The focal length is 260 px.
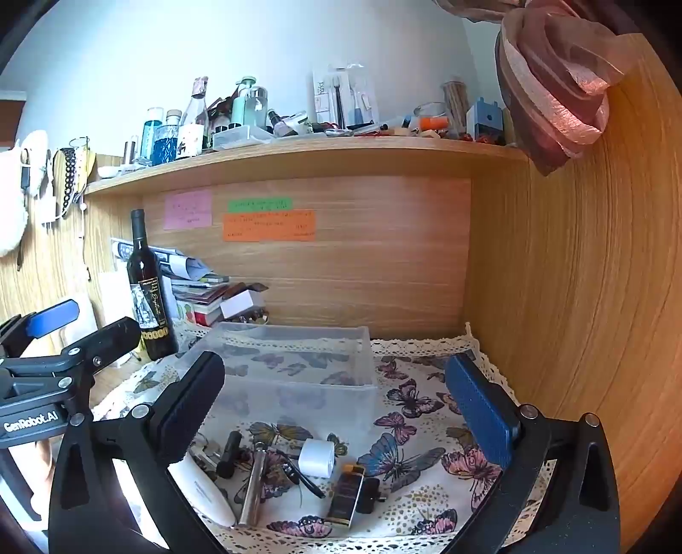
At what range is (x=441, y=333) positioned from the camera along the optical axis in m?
0.53

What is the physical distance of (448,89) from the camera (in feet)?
1.15

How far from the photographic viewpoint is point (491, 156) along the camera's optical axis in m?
0.25

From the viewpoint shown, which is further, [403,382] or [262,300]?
[262,300]

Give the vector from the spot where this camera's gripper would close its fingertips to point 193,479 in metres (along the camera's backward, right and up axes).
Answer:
(-0.036, -0.131, -0.143)

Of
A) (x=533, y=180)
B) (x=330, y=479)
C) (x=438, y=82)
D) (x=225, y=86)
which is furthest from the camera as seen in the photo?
(x=225, y=86)

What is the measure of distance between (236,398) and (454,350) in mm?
369

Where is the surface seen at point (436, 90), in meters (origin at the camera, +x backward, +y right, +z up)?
(-0.418, 0.216, 0.408)

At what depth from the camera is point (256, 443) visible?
0.839ft

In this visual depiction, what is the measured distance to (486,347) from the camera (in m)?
0.38

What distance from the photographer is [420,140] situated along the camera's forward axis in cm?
25.7

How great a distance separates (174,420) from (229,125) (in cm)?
44.2

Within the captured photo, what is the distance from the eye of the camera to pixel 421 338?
540 millimetres

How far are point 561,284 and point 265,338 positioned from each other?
463mm

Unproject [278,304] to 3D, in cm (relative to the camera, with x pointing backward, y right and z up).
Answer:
(-55.6, -12.1, -4.7)

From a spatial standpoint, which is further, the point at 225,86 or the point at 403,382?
the point at 225,86

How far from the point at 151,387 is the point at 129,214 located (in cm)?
42.2

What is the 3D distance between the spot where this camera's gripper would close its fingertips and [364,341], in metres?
0.26

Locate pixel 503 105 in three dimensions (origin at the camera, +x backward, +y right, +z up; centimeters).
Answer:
(-28.3, 26.9, 28.2)

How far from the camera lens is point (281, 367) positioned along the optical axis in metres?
0.42

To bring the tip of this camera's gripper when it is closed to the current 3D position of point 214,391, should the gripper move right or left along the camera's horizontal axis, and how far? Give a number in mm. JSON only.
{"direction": "left", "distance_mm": 48}

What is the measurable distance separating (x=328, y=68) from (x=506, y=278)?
19.07 inches

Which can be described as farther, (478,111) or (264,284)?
(264,284)

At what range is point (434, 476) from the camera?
187 mm

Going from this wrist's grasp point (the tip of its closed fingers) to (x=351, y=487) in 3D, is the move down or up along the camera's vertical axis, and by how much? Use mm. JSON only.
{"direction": "down", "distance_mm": 157}

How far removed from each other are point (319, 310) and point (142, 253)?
1.223ft

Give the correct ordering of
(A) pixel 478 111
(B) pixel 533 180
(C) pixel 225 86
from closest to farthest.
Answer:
(B) pixel 533 180, (A) pixel 478 111, (C) pixel 225 86
